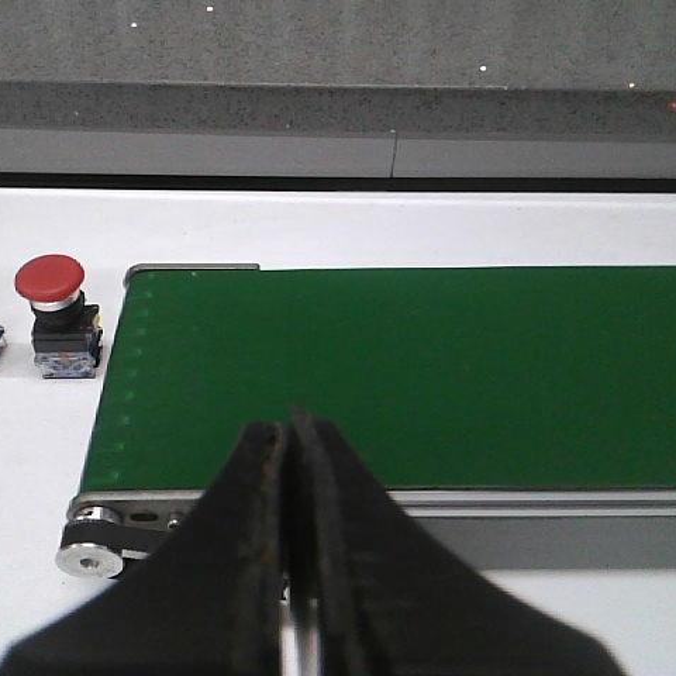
Operator: Hey, how wide's the red mushroom-head button at x=49, y=278?
Robot: 3.7 centimetres
Operator: Not the pixel distance, the real one: how far is the red mushroom-head button at x=49, y=278 from the green conveyor belt at x=478, y=376?
Robot: 24.1 centimetres
Operator: Estimate depth: the green conveyor belt at x=478, y=376.
Robot: 34.8 centimetres
